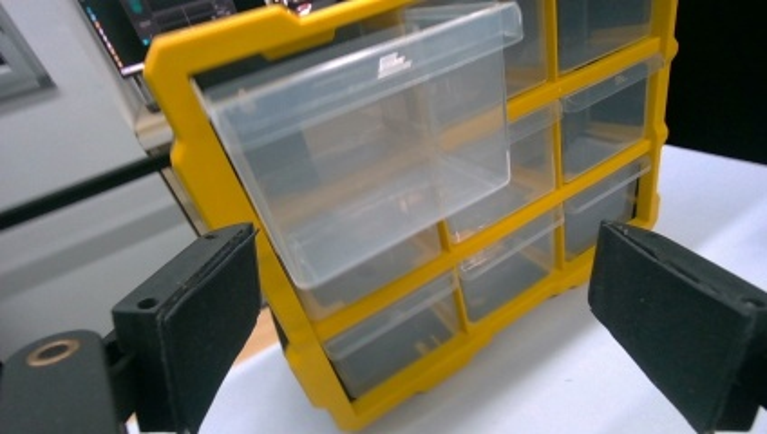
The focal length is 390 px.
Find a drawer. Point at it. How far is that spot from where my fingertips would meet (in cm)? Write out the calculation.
Where the fingertips would meet: pixel (420, 239), depth ≈ 11.2 cm
Drawer: pixel (362, 156), depth ≈ 15.0 cm
Ahead = object depth − fingertip depth = 15.0 − 11.2 = 3.8 cm
Right of the fingertips ≈ -1.8 cm
Down from the fingertips ≈ -3.0 cm
Distance = √(ahead² + right² + down²) = √(3.8² + (-1.8)² + (-3.0)²) = 5.2 cm
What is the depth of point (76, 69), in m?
1.030
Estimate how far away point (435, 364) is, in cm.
33.8
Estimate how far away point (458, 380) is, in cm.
34.6
